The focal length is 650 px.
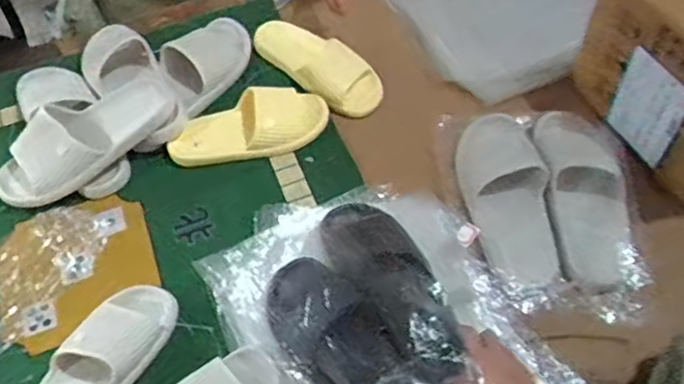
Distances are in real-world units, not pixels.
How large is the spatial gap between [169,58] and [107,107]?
14.9 centimetres

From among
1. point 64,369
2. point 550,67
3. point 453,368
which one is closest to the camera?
point 453,368

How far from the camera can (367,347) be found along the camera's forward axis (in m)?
0.734

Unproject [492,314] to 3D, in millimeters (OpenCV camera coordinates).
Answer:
(180, 147, 777)

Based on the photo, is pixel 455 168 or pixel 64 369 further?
pixel 455 168

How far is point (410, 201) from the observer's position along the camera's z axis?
0.892 metres

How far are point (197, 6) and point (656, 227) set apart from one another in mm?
874

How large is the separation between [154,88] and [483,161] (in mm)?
476

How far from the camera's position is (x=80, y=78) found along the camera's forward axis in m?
1.024

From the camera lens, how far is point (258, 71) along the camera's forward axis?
1068mm

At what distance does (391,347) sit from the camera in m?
0.728

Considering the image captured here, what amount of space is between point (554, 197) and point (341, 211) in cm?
29.2

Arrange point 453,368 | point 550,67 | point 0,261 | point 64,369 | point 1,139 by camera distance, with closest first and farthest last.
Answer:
1. point 453,368
2. point 64,369
3. point 0,261
4. point 1,139
5. point 550,67

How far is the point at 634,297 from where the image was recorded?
0.795 m

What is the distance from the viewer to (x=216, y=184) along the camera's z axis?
3.099ft

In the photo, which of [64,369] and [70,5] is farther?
[70,5]

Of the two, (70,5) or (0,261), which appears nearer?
(0,261)

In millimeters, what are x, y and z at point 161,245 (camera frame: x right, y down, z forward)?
(-249, 74, 897)

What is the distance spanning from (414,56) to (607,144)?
343mm

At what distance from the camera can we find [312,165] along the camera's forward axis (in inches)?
37.42

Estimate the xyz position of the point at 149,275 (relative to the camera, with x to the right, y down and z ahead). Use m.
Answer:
(-0.259, 0.113, 0.876)

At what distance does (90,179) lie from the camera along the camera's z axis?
929mm

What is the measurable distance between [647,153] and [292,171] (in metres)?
0.513
